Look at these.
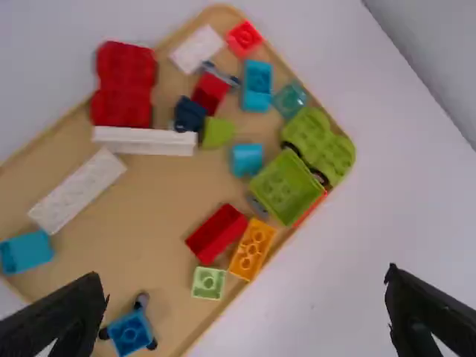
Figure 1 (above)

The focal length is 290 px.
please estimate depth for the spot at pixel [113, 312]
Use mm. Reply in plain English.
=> Seen from the camera, the spot at pixel [113, 312] lies at a depth of 300 mm.
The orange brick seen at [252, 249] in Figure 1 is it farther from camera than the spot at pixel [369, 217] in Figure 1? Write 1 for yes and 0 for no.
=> 0
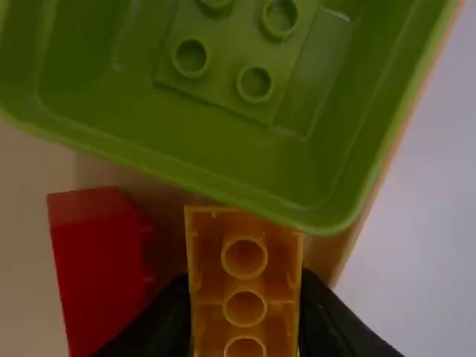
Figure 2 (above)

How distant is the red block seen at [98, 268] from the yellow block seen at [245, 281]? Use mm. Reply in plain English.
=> distance from the yellow block seen at [245, 281] to the red block seen at [98, 268] is roughly 40 mm
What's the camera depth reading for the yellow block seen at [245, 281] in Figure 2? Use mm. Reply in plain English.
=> The estimated depth of the yellow block seen at [245, 281] in Figure 2 from the camera is 83 mm.
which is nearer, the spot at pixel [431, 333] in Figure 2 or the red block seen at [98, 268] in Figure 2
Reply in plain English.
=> Of the spot at pixel [431, 333] in Figure 2 and the red block seen at [98, 268] in Figure 2, the one in front from the camera's view is the red block seen at [98, 268] in Figure 2.
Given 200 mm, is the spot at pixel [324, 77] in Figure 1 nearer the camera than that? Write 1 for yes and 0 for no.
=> 0
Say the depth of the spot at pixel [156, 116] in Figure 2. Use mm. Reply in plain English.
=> Measured from the camera, the spot at pixel [156, 116] in Figure 2 is 66 mm away.
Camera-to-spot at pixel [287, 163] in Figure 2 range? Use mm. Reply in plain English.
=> The depth at the spot at pixel [287, 163] in Figure 2 is 68 mm.
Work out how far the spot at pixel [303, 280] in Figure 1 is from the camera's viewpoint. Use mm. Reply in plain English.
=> The distance from the camera to the spot at pixel [303, 280] in Figure 1 is 356 mm.
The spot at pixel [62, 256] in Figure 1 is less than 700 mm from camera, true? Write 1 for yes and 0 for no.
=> 1
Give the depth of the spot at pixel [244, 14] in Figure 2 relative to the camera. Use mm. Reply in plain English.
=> Relative to the camera, the spot at pixel [244, 14] in Figure 2 sits at a depth of 68 mm.
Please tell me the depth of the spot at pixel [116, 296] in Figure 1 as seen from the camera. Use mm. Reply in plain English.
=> The spot at pixel [116, 296] in Figure 1 sits 302 mm from the camera.
